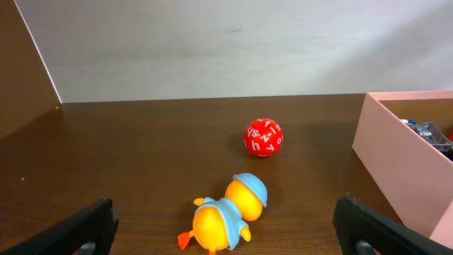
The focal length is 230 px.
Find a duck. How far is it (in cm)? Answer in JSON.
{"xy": [222, 214], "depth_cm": 24.2}
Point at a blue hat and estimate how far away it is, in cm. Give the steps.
Pixel: (250, 180)
Opposite edges: (241, 174), (267, 198)
Size in pixels = sqrt((267 - 241)**2 + (198 - 174)**2) = 35 px
Real size ~ 4.3 cm
Distance = focal length * real size / size in pixels = 230 * 4.3 / 35 = 28.3 cm
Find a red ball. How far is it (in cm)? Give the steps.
Pixel: (263, 134)
Opposite edges: (244, 139), (282, 135)
Size in pixels = sqrt((282 - 244)**2 + (139 - 135)**2) = 38 px
Real size ~ 6.2 cm
Distance = focal length * real size / size in pixels = 230 * 6.2 / 38 = 37.5 cm
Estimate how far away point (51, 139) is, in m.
0.51
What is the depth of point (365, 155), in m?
0.35
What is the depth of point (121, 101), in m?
0.67
